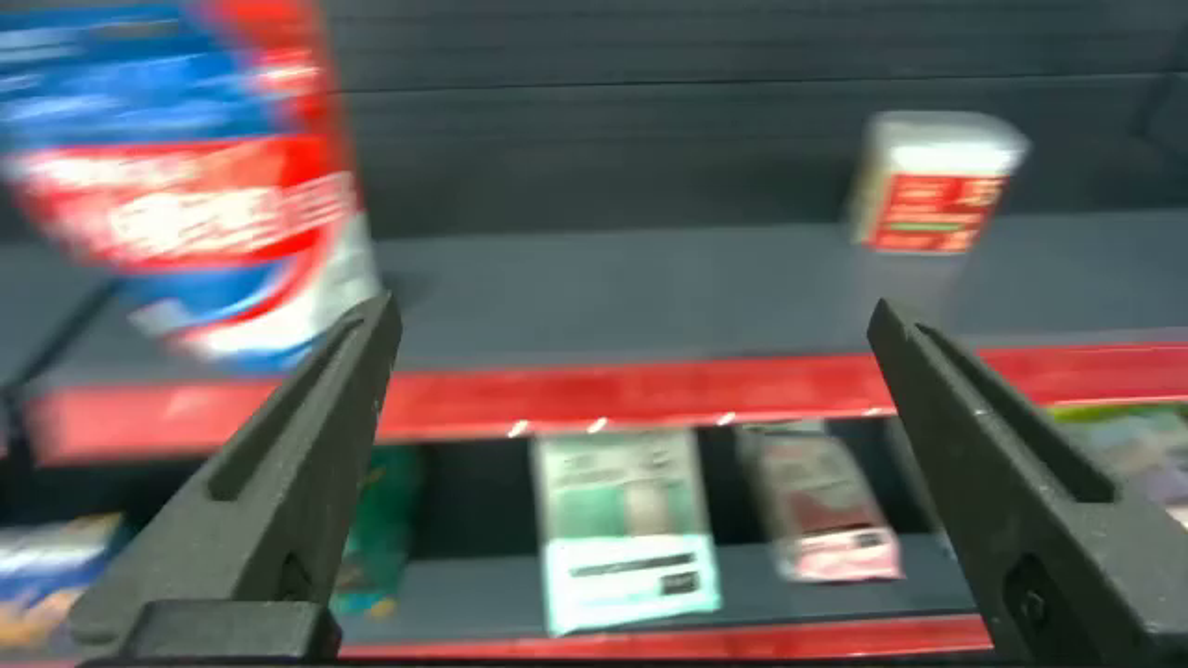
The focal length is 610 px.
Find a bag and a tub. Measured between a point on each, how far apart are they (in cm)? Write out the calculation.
Bag: pixel (186, 186), depth ≈ 30.1 cm
Tub: pixel (929, 177), depth ≈ 38.6 cm
Offset across the image ≈ 41.8 cm
Depth offset = 38.6 − 30.1 = 8.5 cm
Distance = √(offset across the image² + depth offset²) = √(41.8² + 8.5²) = 42.7 cm
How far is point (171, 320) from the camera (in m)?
0.360
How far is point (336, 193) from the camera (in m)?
0.317
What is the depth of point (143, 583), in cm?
6.7
